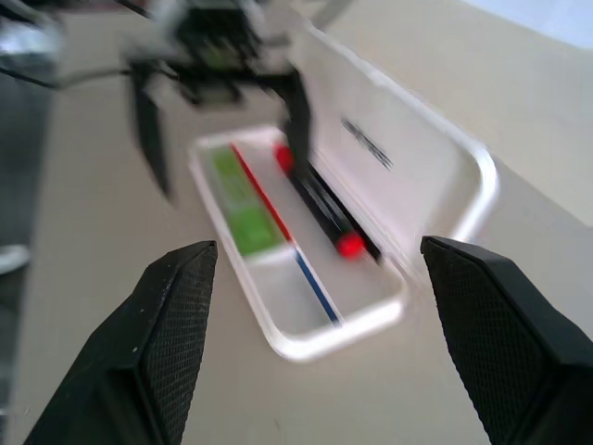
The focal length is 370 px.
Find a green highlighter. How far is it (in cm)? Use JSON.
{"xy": [256, 232], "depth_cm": 25.0}
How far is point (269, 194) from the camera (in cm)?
29.1
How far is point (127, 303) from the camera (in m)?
0.068
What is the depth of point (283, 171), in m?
0.310
